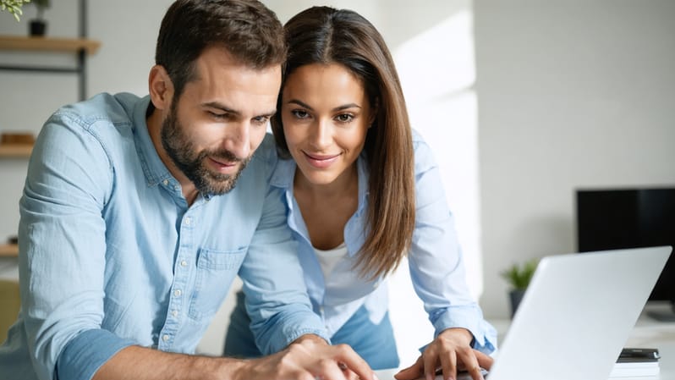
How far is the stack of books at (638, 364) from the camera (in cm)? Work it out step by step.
Endpoints: (611, 371), (659, 371)
Real size ≈ 7.9 cm
Size in pixels = 659 − 611 = 48 px
Focal length ≈ 750 px
Distance = focal length × real size ÷ size in pixels = 750 × 7.9 ÷ 48 = 123.4 cm
